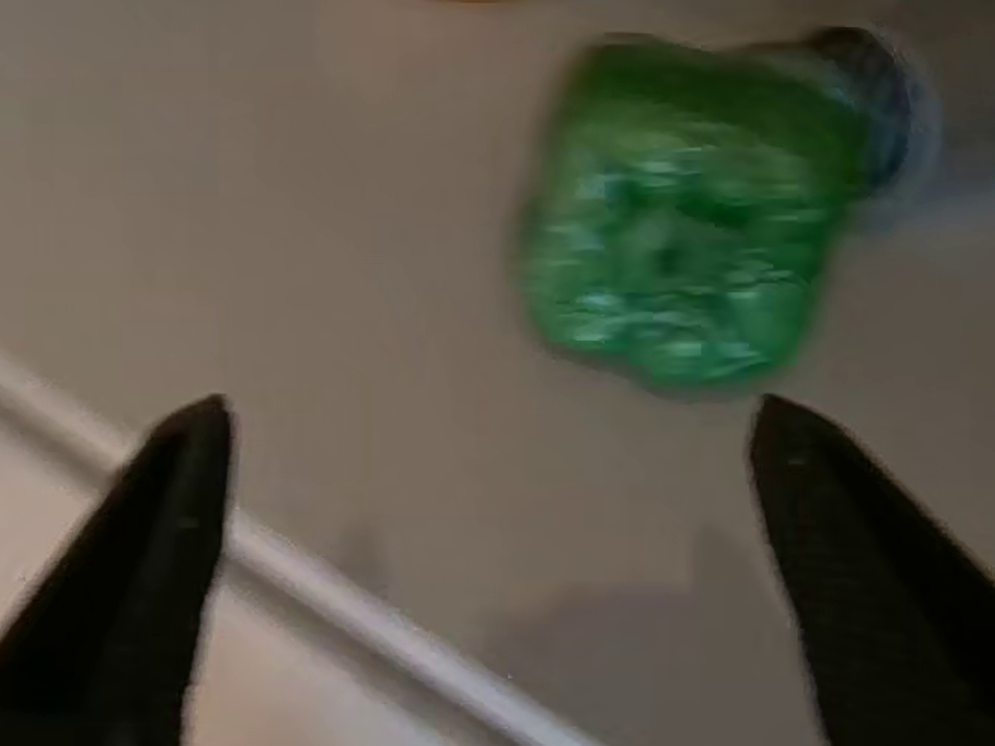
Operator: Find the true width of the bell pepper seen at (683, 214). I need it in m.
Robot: ~0.070 metres.
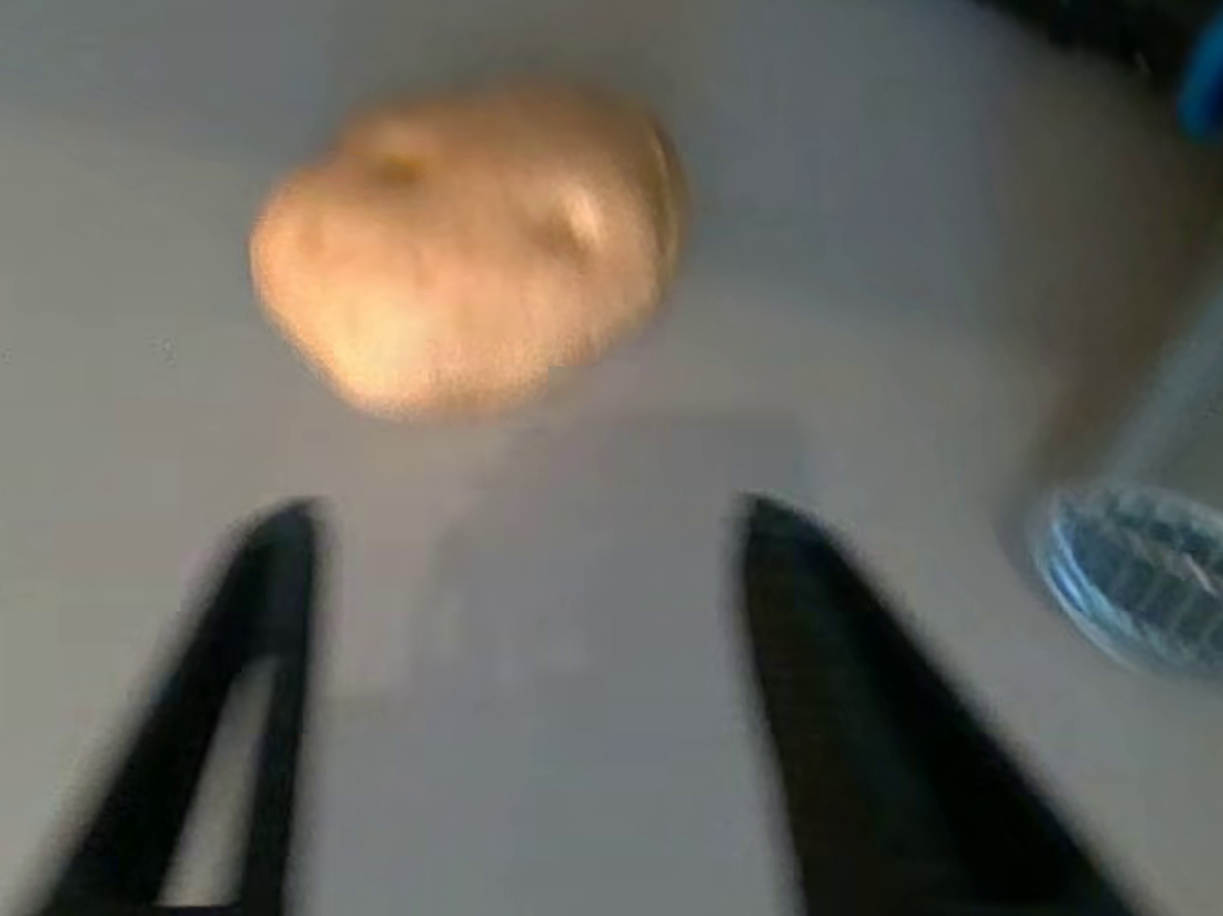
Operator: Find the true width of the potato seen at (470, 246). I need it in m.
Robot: ~0.089 metres.
